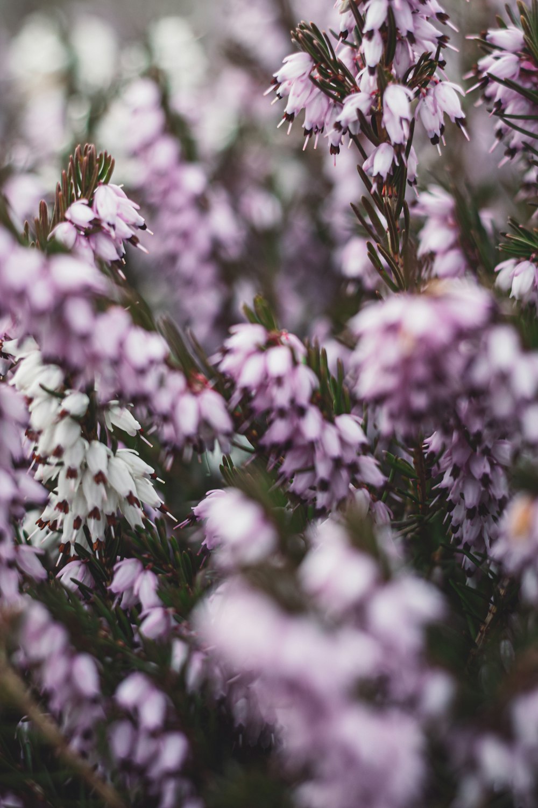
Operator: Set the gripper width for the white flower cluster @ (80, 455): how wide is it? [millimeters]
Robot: approx. 16 millimeters
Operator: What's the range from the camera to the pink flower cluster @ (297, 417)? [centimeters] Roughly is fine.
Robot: approx. 14 centimeters
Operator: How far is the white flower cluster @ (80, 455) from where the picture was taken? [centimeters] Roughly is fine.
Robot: approx. 15 centimeters
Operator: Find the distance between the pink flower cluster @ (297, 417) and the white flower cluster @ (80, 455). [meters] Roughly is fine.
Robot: approx. 0.03 meters
